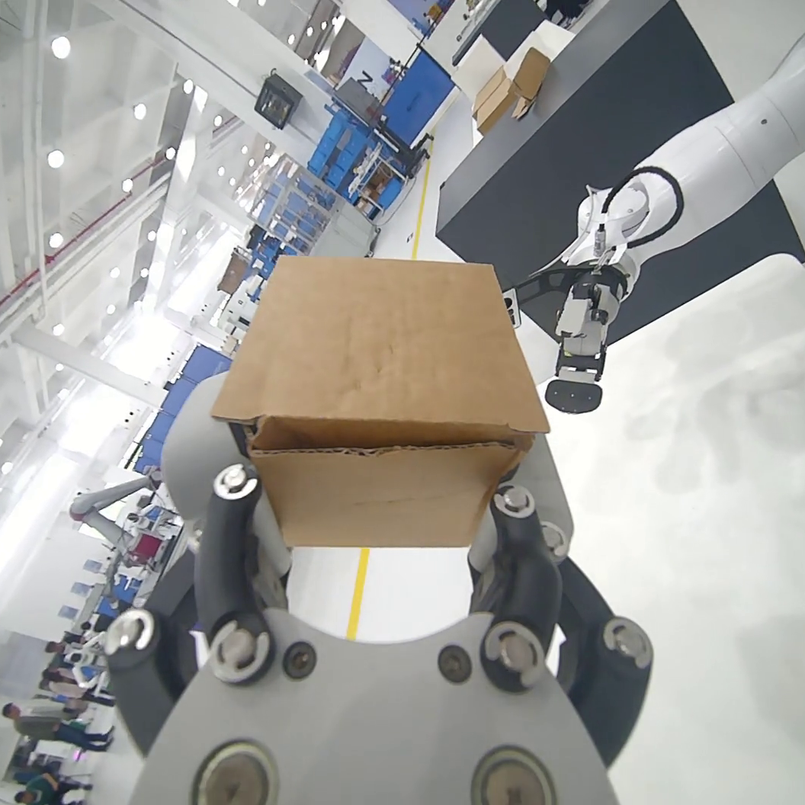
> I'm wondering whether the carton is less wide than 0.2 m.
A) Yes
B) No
A) Yes
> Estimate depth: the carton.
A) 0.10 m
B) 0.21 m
A) 0.10 m
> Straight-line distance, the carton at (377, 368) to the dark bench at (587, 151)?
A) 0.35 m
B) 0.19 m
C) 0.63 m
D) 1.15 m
D) 1.15 m
